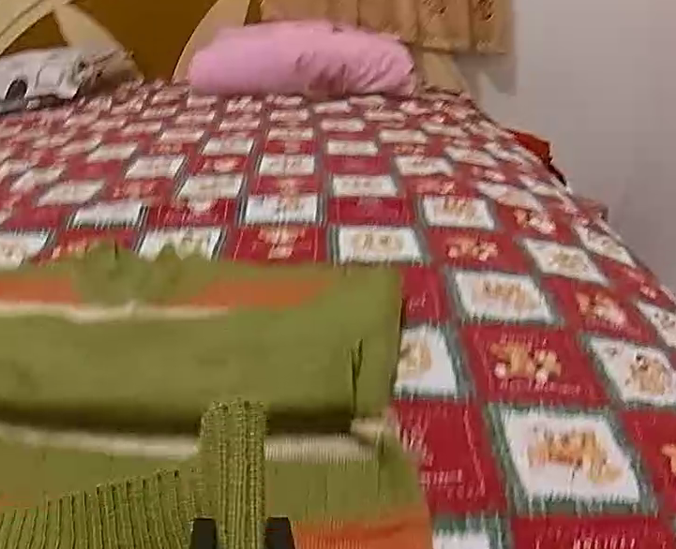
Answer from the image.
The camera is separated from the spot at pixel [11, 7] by 161 cm.
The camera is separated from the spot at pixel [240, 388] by 30 cm.
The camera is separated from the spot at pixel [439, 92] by 165 cm.
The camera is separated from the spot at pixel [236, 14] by 171 cm.
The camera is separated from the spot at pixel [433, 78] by 181 cm.
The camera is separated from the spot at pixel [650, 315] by 49 cm.
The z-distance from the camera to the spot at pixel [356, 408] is 29 cm.
